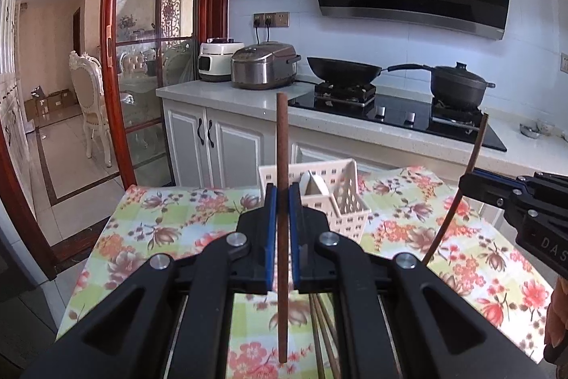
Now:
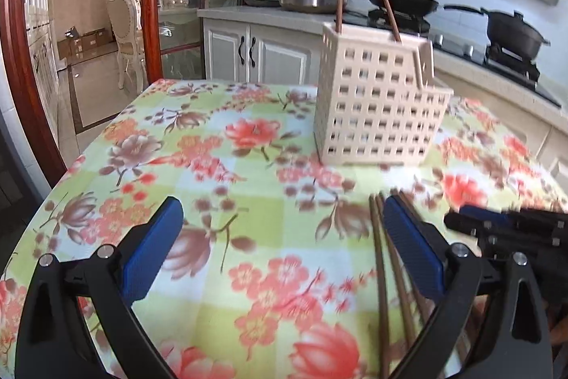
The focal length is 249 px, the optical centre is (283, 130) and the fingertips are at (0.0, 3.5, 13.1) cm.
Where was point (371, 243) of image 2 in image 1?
[310, 328]
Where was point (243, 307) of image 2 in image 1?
[228, 374]
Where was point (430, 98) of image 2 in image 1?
[350, 219]
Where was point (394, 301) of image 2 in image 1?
[326, 363]
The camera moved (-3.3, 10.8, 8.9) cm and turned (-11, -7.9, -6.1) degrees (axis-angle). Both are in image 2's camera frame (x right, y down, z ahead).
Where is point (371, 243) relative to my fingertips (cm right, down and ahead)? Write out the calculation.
In image 1: (310, 328)
Lens distortion: too large to triangulate
Depth by eye ≈ 19.4 cm
Right of the camera ≈ 7.8 cm
Down from the camera ≈ 10.1 cm
Offset = (right, down, depth) - fingertips = (7.8, 10.1, 19.4) - (0.0, 3.5, 13.1) = (7.8, 6.6, 6.3) cm
Between the fingers? no
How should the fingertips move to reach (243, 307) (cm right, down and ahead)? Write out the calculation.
In image 1: (228, 374)
Lens distortion: too large to triangulate
Depth by eye ≈ 14.2 cm
Right of the camera ≈ -2.8 cm
Down from the camera ≈ 12.6 cm
Offset = (right, down, depth) - fingertips = (-2.8, 12.6, 14.2) - (0.0, 3.5, 13.1) = (-2.8, 9.1, 1.1) cm
Between the fingers? no
